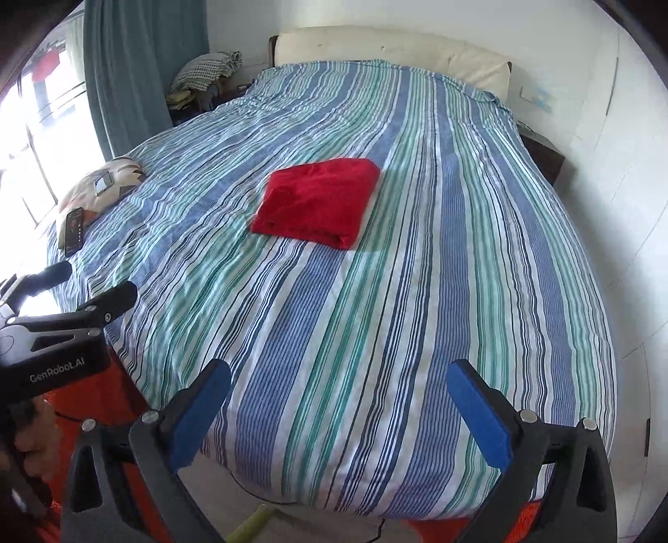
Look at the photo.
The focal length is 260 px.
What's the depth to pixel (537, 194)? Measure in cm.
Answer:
Its depth is about 54.3 cm.
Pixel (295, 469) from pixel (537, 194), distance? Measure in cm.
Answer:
The distance is about 84.2 cm.
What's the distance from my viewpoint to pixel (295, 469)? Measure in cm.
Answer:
Depth: 24.6 cm.
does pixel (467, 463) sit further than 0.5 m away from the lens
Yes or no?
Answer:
no
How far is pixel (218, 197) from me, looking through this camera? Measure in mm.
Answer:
The camera is 509 mm from pixel (218, 197).
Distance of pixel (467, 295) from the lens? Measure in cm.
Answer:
The camera is 35.9 cm from pixel (467, 295).
